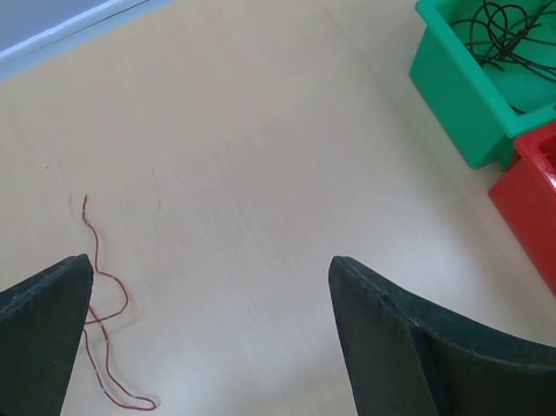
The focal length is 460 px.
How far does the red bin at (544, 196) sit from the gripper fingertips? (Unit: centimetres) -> 24.1cm
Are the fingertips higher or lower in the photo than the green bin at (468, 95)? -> Lower
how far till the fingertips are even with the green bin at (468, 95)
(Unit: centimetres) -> 18.1cm
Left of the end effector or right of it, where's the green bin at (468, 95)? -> Right
